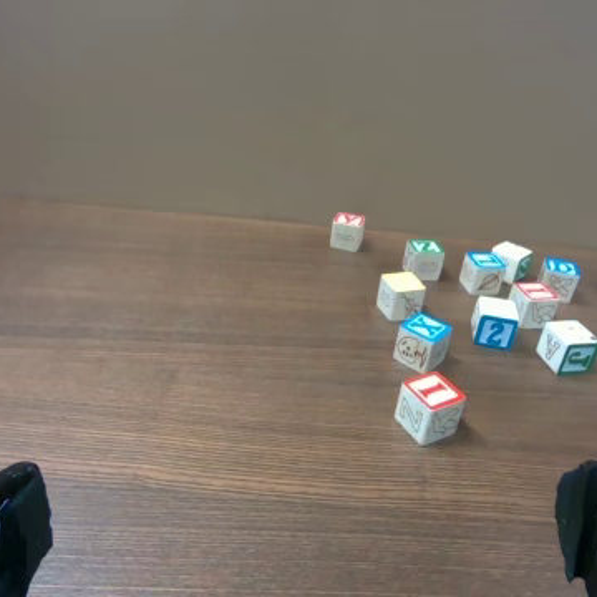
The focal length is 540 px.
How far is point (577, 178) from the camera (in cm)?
59.3
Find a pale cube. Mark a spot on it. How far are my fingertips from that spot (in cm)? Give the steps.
Where the fingertips would meet: at (306, 491), depth: about 9.5 cm
Pale cube: at (431, 400), depth: about 33.0 cm
Forward = object depth - fingertip depth = 33.0 - 9.5 = 23.5 cm
Right of the fingertips: about 7.4 cm
Down from the fingertips: about 2.7 cm
Total distance = sqrt(forward^2 + right^2 + down^2) = sqrt(23.5^2 + 7.4^2 + 2.7^2) = 24.8 cm
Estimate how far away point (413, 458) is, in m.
0.328
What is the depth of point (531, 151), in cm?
57.9
